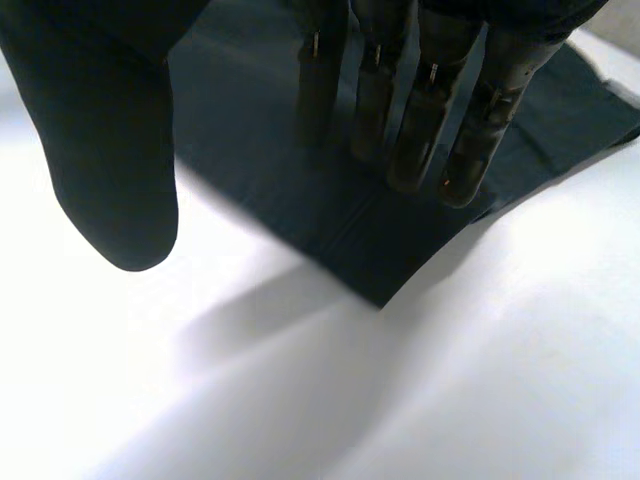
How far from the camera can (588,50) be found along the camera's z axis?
586 mm
